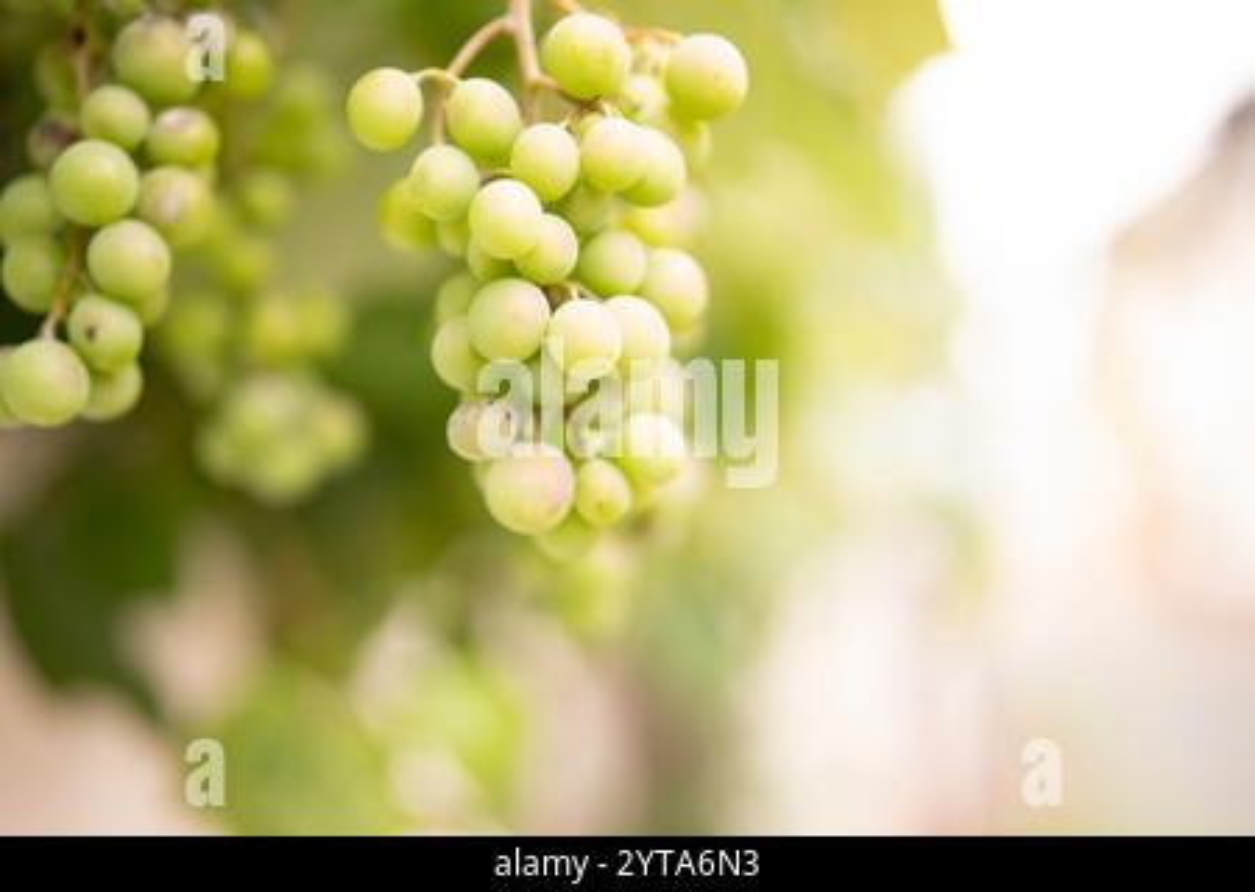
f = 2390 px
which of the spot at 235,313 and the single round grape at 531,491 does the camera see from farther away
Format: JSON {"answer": "spot at 235,313"}
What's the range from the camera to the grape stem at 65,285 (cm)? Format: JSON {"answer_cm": 39.8}
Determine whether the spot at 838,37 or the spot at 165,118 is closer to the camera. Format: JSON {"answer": "spot at 165,118"}
